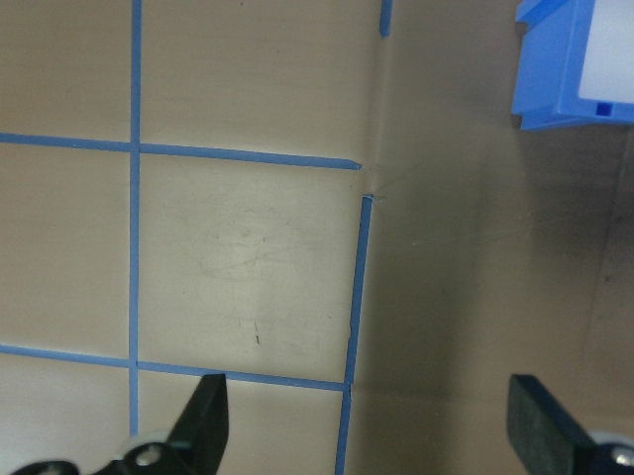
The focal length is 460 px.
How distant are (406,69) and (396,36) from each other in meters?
0.032

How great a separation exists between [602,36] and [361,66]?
220mm

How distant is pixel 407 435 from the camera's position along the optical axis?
1.650ft

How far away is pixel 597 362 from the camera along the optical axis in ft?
1.547

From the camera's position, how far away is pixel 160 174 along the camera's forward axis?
1.553 feet

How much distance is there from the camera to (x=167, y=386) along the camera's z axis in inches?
20.29

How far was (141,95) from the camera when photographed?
461 mm

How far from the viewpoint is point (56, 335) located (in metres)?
0.515

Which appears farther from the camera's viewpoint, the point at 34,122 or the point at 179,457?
the point at 34,122

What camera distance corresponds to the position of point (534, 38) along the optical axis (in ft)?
1.287

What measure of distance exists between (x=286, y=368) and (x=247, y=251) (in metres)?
0.136

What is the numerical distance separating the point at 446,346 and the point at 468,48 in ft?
0.973

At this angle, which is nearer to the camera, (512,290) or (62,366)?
(512,290)

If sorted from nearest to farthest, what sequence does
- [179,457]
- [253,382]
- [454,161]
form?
[179,457]
[454,161]
[253,382]

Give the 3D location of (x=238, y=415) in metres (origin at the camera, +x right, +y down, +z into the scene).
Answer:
(-0.093, 0.199, 0.515)

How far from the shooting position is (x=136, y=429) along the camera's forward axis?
0.529 m

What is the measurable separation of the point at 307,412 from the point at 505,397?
213 millimetres

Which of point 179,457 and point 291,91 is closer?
point 179,457

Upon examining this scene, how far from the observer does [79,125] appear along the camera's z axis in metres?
0.471

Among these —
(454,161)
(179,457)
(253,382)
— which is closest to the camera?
(179,457)

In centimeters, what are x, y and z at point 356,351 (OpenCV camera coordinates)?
(3.7, 12.2, 49.0)

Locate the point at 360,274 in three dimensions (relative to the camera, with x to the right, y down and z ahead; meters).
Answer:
(0.040, 0.038, 0.475)

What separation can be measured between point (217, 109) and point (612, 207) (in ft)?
1.308
